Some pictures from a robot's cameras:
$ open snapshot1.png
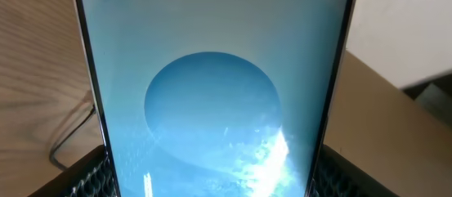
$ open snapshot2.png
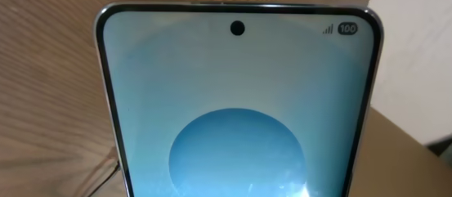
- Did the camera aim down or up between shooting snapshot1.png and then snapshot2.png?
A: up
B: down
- A
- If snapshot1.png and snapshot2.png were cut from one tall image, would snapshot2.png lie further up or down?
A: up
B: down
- A
